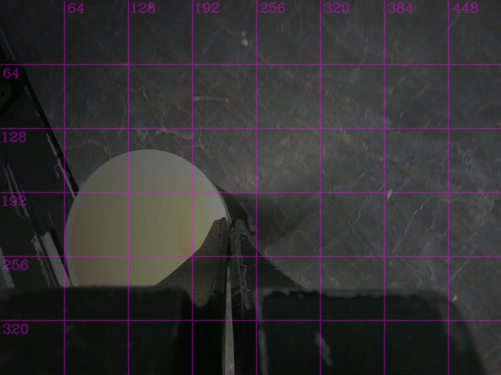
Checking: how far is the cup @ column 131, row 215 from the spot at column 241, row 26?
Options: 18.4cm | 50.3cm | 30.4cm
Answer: 18.4cm
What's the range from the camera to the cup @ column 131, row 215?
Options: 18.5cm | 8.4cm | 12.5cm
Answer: 18.5cm
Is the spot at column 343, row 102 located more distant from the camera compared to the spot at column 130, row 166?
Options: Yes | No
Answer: Yes
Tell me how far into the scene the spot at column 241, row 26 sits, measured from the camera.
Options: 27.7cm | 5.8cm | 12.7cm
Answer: 27.7cm
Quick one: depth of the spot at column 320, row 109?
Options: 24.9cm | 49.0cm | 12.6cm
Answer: 24.9cm
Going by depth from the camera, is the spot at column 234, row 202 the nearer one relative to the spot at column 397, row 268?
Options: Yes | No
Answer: No
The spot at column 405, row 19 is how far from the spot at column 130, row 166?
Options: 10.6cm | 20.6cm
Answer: 20.6cm
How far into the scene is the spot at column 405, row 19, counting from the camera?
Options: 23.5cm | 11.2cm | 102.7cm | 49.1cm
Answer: 23.5cm
